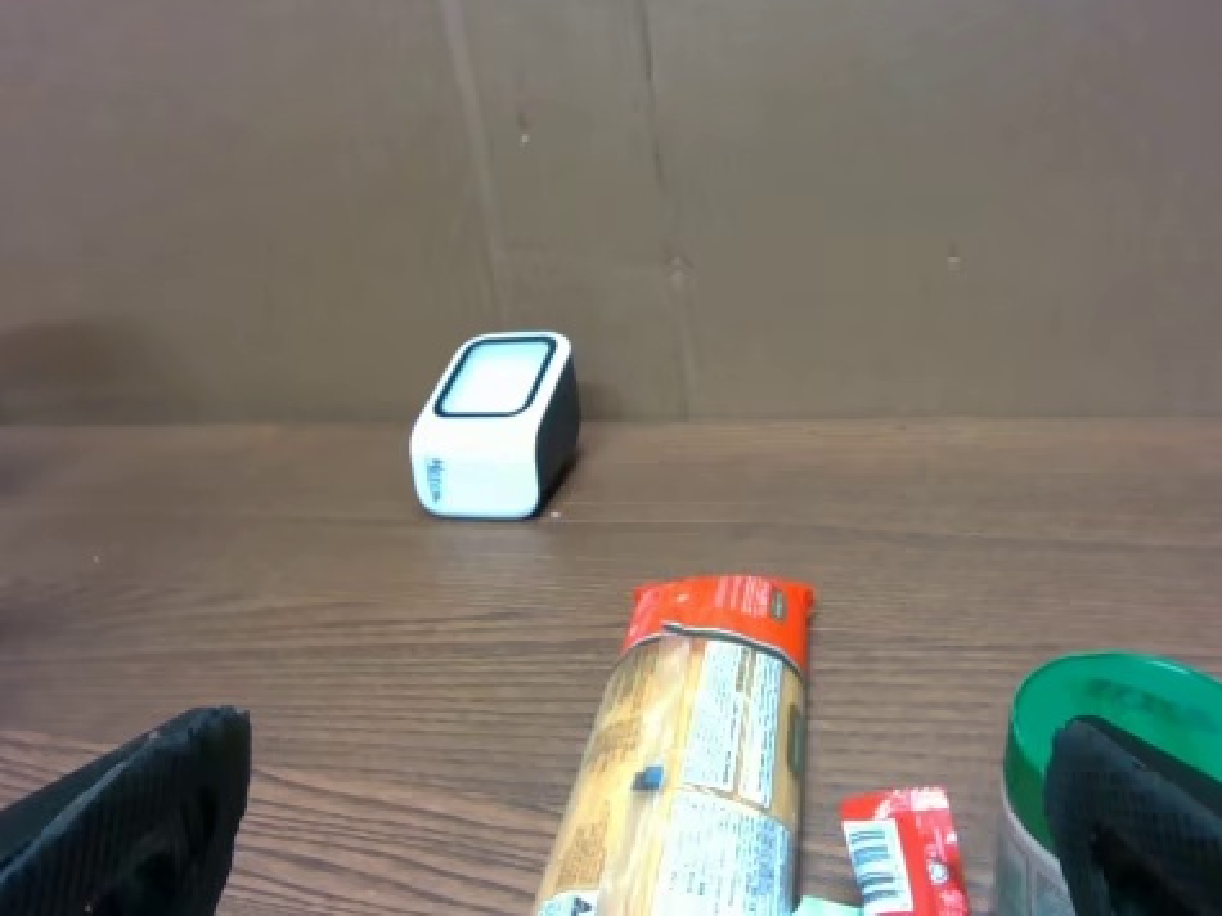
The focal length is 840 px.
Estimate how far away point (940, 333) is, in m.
0.57
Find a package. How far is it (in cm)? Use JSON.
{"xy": [685, 804], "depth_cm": 27.5}
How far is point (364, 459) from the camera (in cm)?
66.4
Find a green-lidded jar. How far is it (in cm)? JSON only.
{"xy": [1148, 693], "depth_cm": 23.0}
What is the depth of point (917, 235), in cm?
55.1
